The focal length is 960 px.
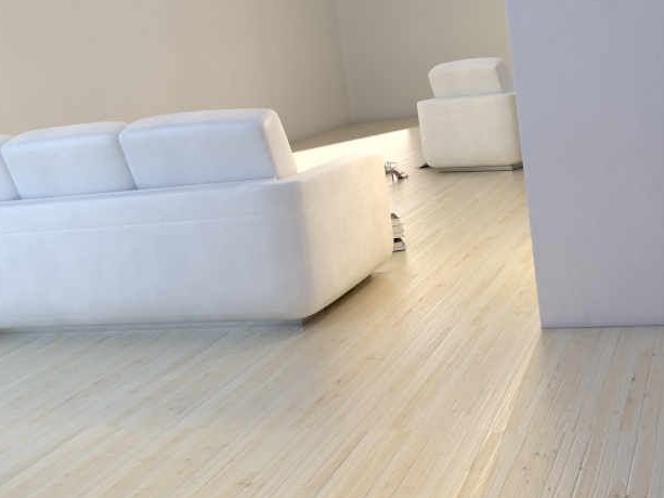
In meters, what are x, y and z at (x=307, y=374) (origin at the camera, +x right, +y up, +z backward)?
(-0.08, -0.40, -3.14)

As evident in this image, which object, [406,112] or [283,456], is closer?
[283,456]

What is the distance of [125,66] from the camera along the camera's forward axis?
9110 mm

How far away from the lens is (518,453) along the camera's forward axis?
233 centimetres

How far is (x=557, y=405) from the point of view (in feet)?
8.46

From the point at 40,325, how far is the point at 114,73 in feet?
17.4

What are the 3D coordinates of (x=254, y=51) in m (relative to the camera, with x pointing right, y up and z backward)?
(-0.94, 2.39, -11.55)

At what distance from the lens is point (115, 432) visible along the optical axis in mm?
2879

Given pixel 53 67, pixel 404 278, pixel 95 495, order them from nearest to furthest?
1. pixel 95 495
2. pixel 404 278
3. pixel 53 67

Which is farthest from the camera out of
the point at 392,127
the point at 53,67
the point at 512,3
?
the point at 392,127

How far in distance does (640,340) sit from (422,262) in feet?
5.30

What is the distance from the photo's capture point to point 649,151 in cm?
298

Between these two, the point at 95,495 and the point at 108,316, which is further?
the point at 108,316

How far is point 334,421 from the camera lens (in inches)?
106

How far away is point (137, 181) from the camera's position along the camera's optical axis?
12.7ft

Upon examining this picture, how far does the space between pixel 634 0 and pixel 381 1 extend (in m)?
11.3

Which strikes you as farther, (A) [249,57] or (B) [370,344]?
(A) [249,57]

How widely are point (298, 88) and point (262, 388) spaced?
994 centimetres

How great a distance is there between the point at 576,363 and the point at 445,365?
0.41m

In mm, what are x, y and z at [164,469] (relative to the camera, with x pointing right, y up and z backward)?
(-432, -567, -2558)

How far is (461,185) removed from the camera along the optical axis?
6.70m

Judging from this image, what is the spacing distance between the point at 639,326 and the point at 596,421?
2.58 ft

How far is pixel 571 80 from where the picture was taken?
9.90 feet
